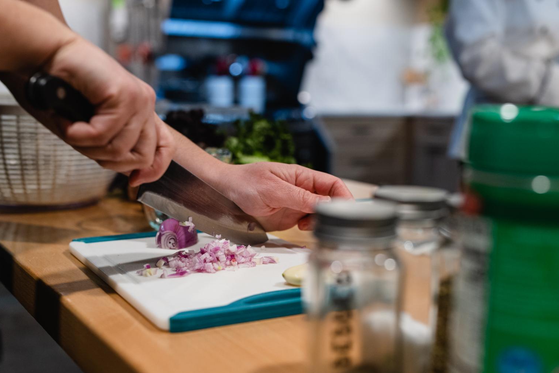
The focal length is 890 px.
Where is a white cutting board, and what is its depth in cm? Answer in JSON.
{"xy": [194, 288], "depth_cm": 89.5}
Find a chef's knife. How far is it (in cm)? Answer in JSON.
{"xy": [170, 185], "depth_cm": 97.0}
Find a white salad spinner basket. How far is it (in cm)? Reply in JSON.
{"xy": [39, 164], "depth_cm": 123.1}
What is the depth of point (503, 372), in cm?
59.5
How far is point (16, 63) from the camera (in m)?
0.80
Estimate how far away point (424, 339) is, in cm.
70.5
